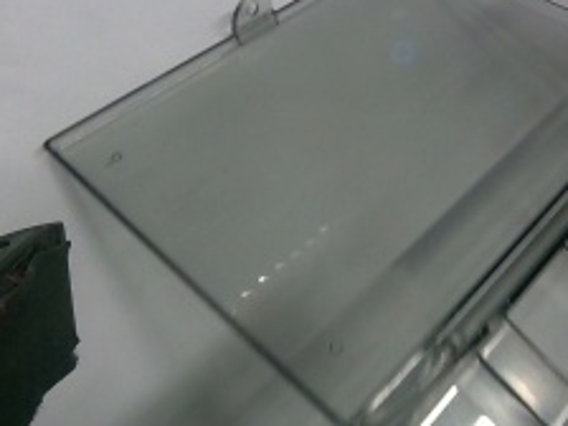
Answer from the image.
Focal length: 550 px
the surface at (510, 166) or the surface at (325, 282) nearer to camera the surface at (325, 282)
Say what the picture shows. The picture shows a close view of a transparent plastic panel, which looks like the lid of a clear case, on a pale surface with a dark object at the left.
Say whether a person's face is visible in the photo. No, there is no face visible in the photo.
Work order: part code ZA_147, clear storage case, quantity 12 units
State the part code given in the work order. The part code is ZA_147.
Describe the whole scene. A clear, greyish plastic panel with a small tab on its edge lies over a pale surface, and more clear plastic with compartment-like sections shows at the lower right. A dark, rough-edged object is partly visible at the left. The image is somewhat blurry and dim, with a few small bright reflections on the panel.
